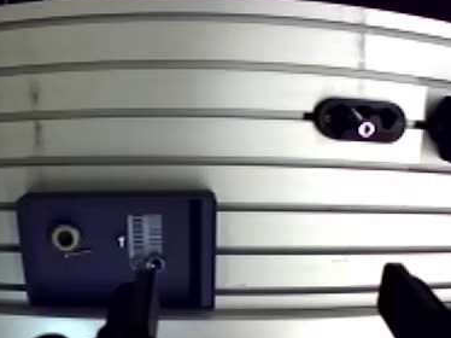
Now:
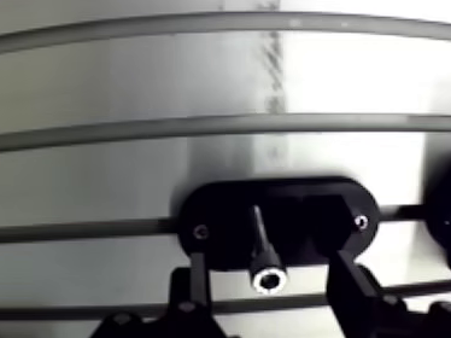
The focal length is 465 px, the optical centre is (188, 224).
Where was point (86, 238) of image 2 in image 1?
[269, 119]
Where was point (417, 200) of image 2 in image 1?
[424, 119]
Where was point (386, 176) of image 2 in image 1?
[409, 105]
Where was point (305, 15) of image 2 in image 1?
[375, 27]
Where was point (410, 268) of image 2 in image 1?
[421, 155]
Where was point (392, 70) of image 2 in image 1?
[412, 55]
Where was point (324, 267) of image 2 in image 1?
[381, 145]
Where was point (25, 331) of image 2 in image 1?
[223, 172]
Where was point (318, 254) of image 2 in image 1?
[379, 135]
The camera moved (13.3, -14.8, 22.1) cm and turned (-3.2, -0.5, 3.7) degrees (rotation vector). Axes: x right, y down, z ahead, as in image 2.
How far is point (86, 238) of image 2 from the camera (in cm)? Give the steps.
Same point in image 1: (269, 119)
Lens distortion: small
Corrected for the turn = (269, 119) rotated by (3.2, 0.5, -3.7) degrees = (266, 86)
Disparity in x = 266 - 86 = 180 px
Pixels from centre = 266 - 188 = 78 px
Depth = (focal length * move right - pixels from centre * move ahead) / disparity = (465 * 13.3 - 78 * 22.1) / 180 = (6184.5 - 1723.8) / 180 = 4460.7 / 180 = 24.8 cm
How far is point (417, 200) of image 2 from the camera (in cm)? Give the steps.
Same point in image 1: (424, 119)
Lens distortion: too large to triangulate
Depth ≈ 23.4 cm
